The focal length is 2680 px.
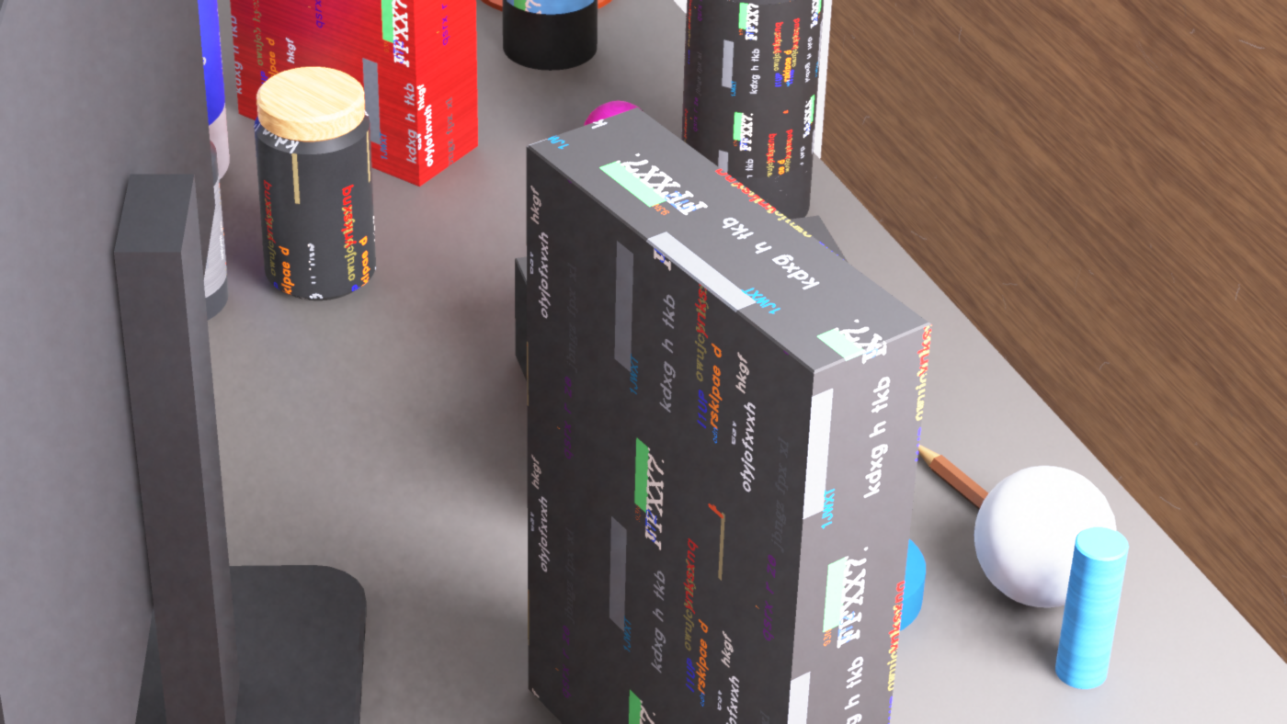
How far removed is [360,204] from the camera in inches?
56.86

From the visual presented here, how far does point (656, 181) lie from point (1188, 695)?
386 mm

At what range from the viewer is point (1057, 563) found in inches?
48.75

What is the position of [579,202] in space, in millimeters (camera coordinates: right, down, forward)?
(-25, -61, 1034)

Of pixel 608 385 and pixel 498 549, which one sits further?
pixel 498 549

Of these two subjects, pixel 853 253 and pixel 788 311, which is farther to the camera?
pixel 853 253

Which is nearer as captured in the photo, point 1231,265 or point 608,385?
point 608,385

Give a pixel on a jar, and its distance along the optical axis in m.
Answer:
[315,183], 1.420 m

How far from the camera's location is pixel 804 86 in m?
1.489

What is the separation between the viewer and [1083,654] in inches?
48.06

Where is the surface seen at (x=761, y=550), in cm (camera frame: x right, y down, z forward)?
(4.4, 7.1, 100.8)

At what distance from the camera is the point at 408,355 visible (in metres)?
1.433

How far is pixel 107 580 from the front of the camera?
0.993 meters

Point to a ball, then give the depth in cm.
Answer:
(1036, 532), 123.8 cm

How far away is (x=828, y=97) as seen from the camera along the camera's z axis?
81.92 inches

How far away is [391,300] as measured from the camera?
1.473 metres

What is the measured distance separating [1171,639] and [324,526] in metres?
0.412

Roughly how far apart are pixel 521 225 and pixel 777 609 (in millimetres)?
565

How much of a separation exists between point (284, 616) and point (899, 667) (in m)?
0.286
